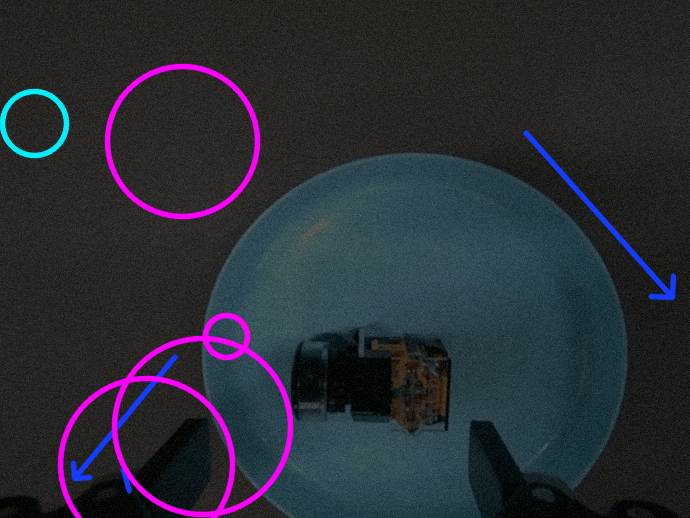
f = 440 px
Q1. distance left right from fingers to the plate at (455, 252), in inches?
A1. 1.9 inches to the right

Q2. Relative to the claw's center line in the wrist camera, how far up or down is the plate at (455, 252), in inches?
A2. 2.8 inches up

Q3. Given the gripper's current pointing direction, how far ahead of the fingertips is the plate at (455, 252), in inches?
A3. Around 1.5 inches

